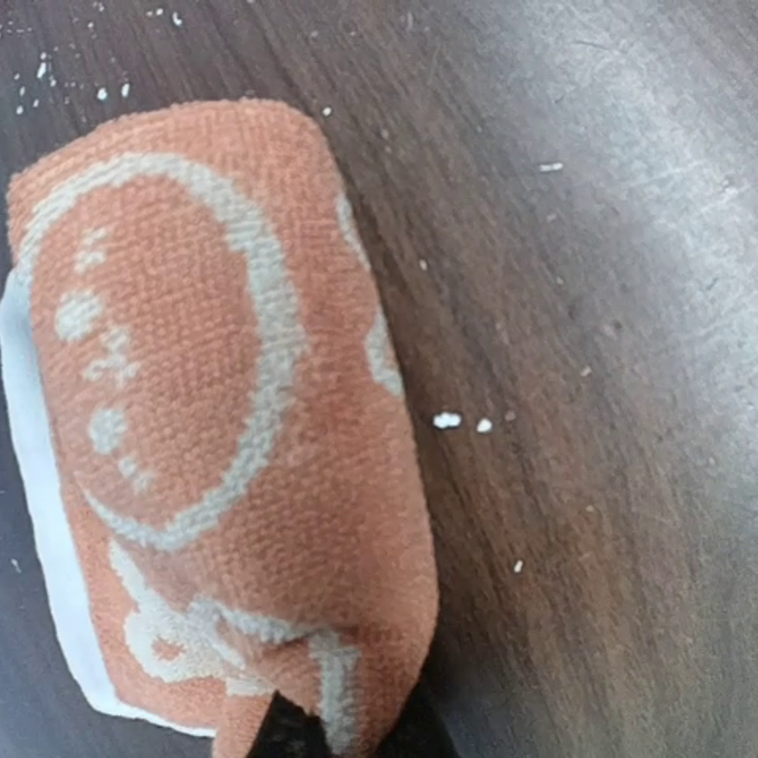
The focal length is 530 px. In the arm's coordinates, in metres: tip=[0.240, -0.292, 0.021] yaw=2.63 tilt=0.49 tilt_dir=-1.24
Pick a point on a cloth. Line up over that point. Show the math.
Cloth: pixel (210, 419)
Spot straight below the gripper: (383, 629)
Error right in the image ≈ -0.006 m
Error up in the image ≈ 0.054 m
Image right, in the arm's axes = (cos(yaw), sin(yaw)) = (cos(2.63), sin(2.63)) = (-0.872, 0.490)
Image up, in the arm's axes = (-sin(yaw), cos(yaw)) = (-0.490, -0.872)
Move = error right × image right + error up × image up = -0.006 × (-0.872, 0.490) + 0.054 × (-0.490, -0.872) = (-0.021, -0.050) m
Goal = tip + move = (0.240, -0.292) + (-0.021, -0.050) = (0.219, -0.342) m
Distance to move = √((-0.021)² + (-0.050)²) = 0.054 m
Lined up to begin with (within 0.02 m)? 0.054 ≥ 0.02, so no
